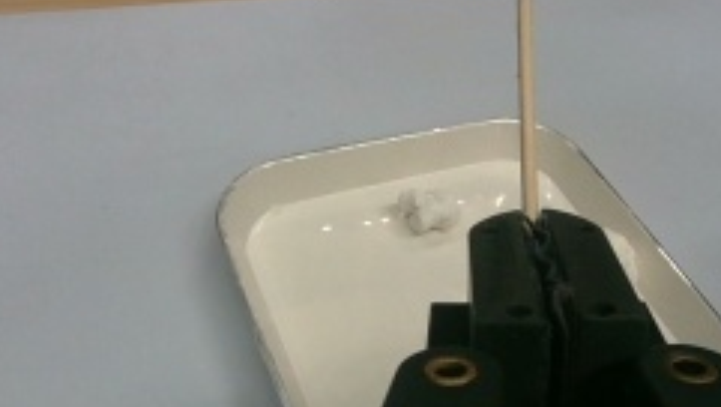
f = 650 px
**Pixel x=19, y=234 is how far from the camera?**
0.241 meters

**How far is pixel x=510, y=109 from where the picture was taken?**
0.316 meters

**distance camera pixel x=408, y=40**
0.347 meters

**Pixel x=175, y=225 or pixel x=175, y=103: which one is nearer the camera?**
pixel x=175, y=225

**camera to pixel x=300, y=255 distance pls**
0.240 meters

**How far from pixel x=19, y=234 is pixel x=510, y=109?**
0.210 meters

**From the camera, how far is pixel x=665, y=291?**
0.229 meters

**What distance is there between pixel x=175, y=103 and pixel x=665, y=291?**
0.216 meters

